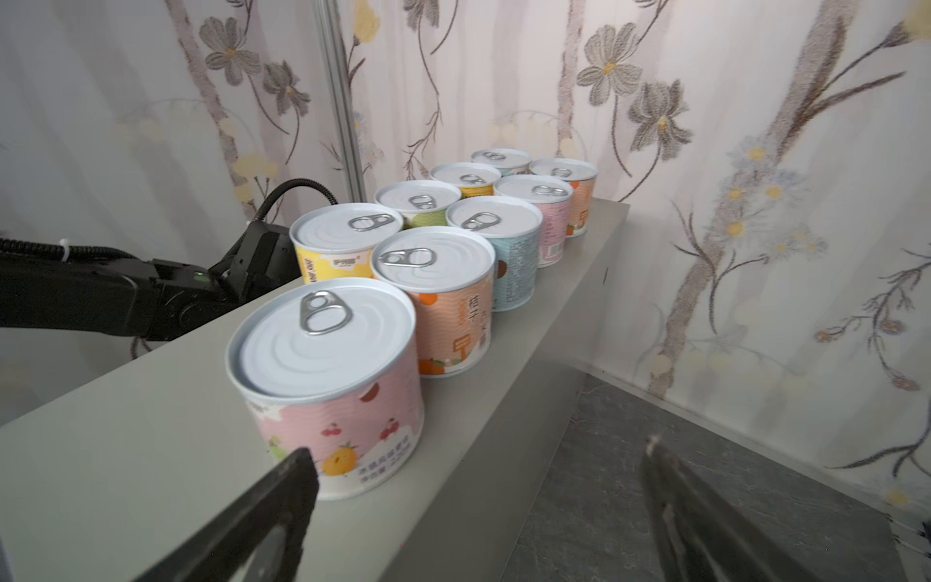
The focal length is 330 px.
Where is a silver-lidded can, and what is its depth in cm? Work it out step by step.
Position in the image: (505, 219)
Edge pixels: (484, 196), (532, 292)
Size in pixels = sqrt((532 - 484)^2 + (292 - 196)^2) = 107 px
Physical size: about 8.7 cm
Distance = focal length * physical size / size in pixels = 330 * 8.7 / 107 = 26.8 cm
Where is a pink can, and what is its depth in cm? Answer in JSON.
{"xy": [321, 354], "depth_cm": 13.4}
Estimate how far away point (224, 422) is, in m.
0.176
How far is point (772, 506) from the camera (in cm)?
47.5
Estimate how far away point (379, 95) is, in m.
0.749
